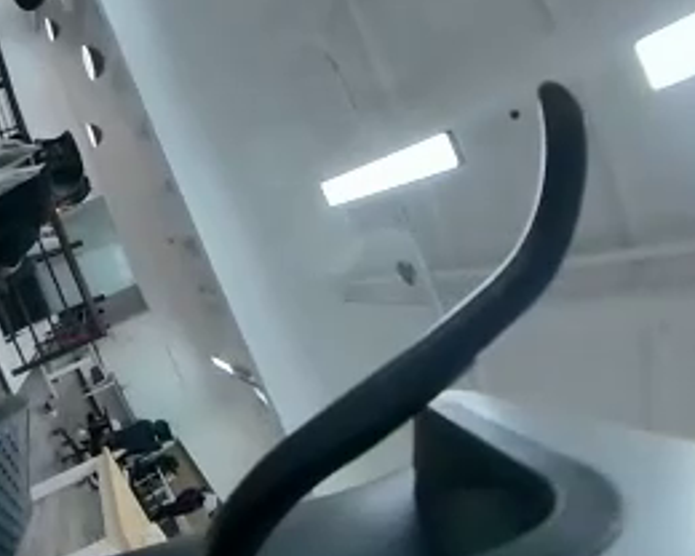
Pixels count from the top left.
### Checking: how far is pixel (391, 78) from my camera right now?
It's about 10.4 feet away.

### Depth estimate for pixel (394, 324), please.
Its depth is about 14.0 feet.

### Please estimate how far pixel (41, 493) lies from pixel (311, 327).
Straight line: 10.2 feet.

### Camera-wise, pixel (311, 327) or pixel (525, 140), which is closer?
Pixel (525, 140) is closer to the camera.

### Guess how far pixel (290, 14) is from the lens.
Its depth is about 11.4 feet.

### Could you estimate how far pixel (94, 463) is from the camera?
Estimated at 5.7 feet.

